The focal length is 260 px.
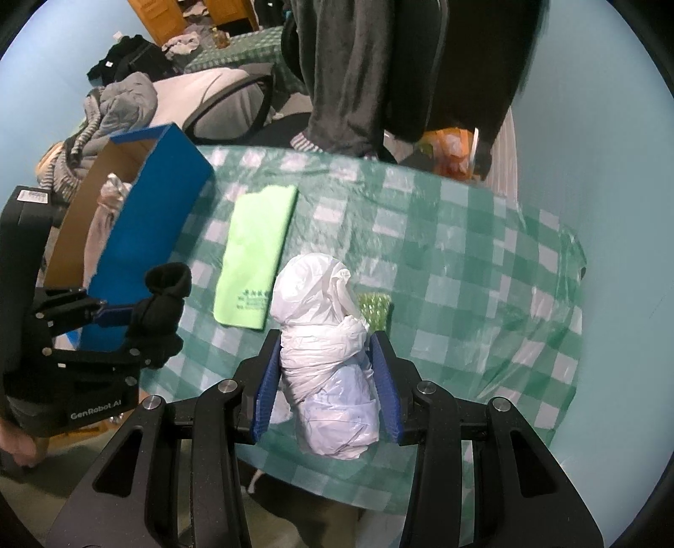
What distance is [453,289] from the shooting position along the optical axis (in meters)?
0.245

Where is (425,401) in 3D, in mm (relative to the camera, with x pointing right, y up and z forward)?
(31, -40, 69)

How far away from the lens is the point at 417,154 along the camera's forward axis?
1.280ft

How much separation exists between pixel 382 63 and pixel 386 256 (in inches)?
15.56

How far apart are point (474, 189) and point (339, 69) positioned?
41.1 cm

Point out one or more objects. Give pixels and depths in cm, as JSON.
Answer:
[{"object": "bundled white plastic bag", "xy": [324, 337], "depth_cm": 10.0}]

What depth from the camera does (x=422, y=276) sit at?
25.5 centimetres

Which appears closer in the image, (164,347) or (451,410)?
(451,410)

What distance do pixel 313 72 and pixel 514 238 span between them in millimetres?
573

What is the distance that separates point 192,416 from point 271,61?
1.725m

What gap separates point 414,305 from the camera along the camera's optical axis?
249mm

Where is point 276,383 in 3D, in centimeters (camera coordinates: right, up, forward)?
(-2.0, -4.5, 9.9)

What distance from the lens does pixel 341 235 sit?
28.4 centimetres

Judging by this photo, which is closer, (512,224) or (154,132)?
(512,224)

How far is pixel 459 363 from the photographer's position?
22.1 cm

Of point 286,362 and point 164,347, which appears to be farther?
point 164,347

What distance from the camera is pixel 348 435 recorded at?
0.088 meters

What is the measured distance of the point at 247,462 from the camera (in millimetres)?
225
